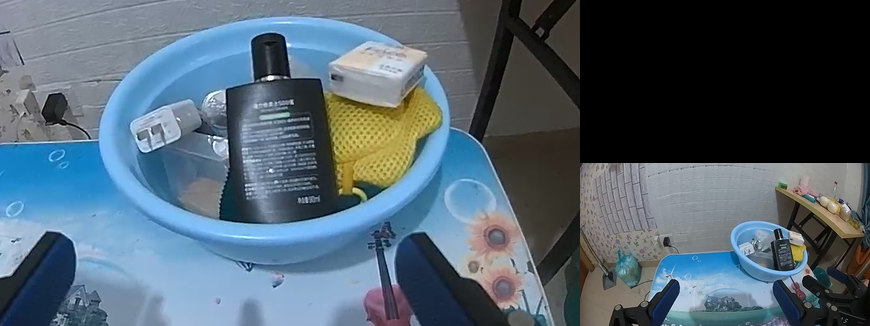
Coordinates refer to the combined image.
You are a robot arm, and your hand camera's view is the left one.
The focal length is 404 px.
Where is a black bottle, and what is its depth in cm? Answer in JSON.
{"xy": [280, 155], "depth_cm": 22.7}
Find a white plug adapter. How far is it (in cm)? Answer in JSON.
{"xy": [165, 126], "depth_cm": 29.2}
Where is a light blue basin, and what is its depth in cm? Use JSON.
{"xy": [274, 241], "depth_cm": 19.3}
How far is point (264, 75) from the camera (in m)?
0.246
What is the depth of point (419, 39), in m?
0.791
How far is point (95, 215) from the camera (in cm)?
34.5
